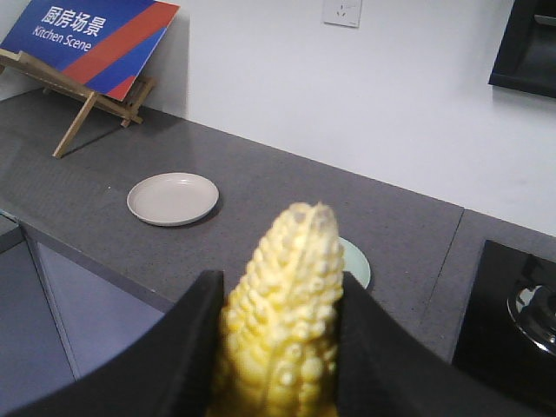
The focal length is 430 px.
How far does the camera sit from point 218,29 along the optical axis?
115.6 centimetres

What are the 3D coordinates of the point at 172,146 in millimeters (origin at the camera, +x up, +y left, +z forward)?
(139, 301, 1212)

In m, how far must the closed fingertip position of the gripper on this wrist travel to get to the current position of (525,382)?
0.689

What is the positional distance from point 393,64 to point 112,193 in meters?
0.707

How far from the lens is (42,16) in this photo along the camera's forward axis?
51.30 inches

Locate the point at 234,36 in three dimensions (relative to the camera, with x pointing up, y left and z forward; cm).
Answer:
(42.2, 12.0, 114.0)

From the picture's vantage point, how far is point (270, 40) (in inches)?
42.96

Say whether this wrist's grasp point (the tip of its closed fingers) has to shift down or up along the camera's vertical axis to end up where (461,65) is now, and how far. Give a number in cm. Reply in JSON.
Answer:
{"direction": "up", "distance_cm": 30.0}

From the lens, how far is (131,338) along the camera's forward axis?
899 mm

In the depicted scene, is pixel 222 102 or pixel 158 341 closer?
pixel 158 341

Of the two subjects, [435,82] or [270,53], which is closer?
[435,82]

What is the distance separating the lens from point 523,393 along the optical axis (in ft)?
2.075

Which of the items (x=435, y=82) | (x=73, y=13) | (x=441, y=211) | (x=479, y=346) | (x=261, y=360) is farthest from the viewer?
(x=73, y=13)

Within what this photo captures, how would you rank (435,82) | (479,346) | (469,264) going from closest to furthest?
(479,346), (469,264), (435,82)

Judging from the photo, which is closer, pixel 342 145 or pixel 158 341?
pixel 158 341

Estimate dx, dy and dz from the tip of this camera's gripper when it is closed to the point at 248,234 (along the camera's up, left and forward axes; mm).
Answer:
(-52, 67, 789)

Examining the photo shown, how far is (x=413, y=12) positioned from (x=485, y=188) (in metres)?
0.424

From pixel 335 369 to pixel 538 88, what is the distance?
34.74 inches

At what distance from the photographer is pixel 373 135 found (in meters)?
1.071

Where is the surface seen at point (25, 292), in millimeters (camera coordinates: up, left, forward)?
(-223, 584, 996)

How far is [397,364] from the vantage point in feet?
0.241

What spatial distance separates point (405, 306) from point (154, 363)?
752 millimetres

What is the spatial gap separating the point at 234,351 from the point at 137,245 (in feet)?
2.745

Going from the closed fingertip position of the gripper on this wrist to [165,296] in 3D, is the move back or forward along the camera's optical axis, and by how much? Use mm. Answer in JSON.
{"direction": "forward", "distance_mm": 637}

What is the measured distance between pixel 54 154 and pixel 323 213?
45.87 inches

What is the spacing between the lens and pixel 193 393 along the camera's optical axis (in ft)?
0.206

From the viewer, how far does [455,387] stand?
66 mm
